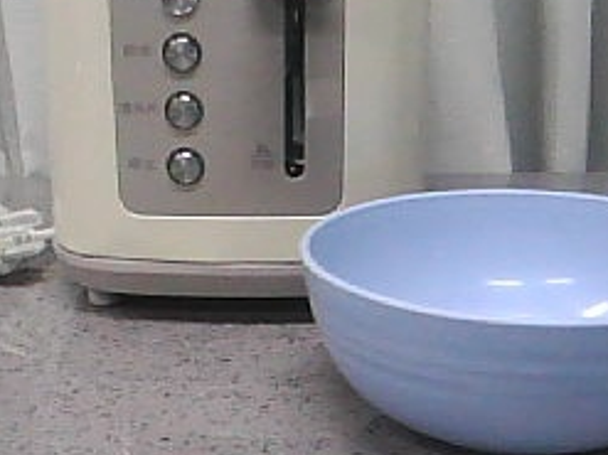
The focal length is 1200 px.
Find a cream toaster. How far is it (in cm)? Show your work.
Location: (237, 47)
Opposite edges: (47, 60), (426, 57)
Apparent span = √((426 - 47)² + (60 - 57)²) = 379 px
Actual span ≈ 13.7 cm
Depth = focal length × actual span / apparent span = 1200 × 13.7 / 379 = 43.4 cm
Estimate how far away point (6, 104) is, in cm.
69.7
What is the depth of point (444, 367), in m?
0.317
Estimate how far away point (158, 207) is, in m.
0.443
